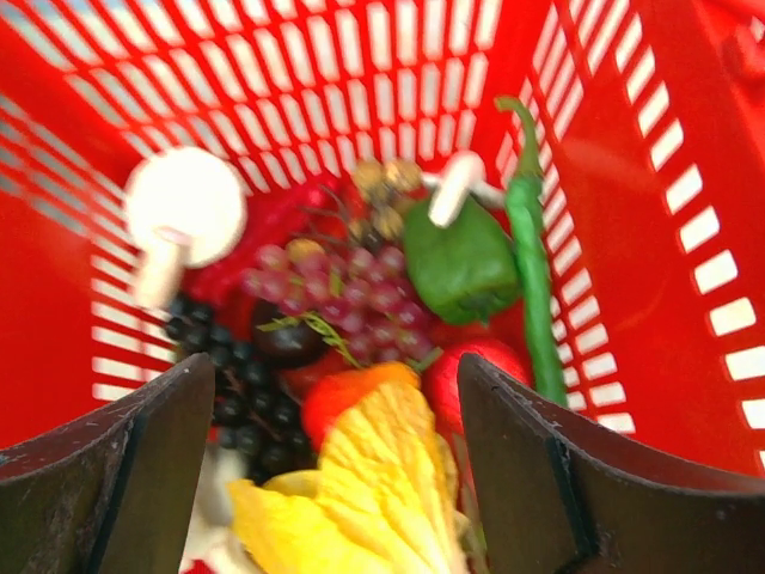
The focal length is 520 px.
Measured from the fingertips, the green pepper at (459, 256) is 182 mm away.
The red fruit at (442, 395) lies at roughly 305 mm from the camera.
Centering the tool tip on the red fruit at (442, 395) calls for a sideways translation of 59 mm to the right.
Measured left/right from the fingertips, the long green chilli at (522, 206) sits 104 mm to the right.
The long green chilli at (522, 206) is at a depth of 296 mm.
